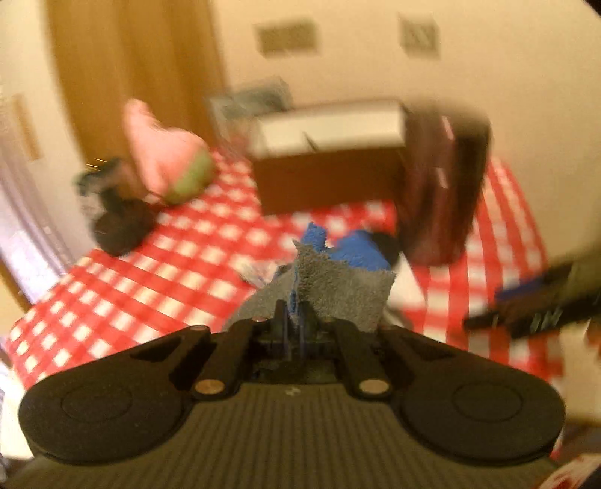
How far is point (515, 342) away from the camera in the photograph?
0.229 m

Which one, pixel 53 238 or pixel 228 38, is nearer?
pixel 228 38

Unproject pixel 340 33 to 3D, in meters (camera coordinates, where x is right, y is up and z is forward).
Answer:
(0.116, 0.492, 0.536)

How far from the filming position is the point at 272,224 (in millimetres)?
454

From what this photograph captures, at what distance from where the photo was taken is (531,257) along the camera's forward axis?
0.312 m

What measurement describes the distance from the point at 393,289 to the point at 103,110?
1.987 ft

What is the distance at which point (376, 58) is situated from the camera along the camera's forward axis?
1.790 feet

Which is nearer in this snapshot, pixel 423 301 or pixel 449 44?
pixel 423 301

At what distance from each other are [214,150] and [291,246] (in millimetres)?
477

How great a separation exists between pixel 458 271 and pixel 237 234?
336 mm

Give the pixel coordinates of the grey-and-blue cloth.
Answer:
[338, 289]

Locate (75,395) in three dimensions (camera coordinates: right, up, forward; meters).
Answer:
(-0.053, -0.038, 0.045)

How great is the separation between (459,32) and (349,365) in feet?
2.277

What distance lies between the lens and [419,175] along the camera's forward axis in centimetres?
27.4

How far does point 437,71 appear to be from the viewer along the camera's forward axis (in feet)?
1.635

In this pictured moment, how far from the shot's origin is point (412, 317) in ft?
0.950

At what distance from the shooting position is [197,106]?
67.1 centimetres

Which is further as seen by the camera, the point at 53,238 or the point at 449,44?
the point at 53,238
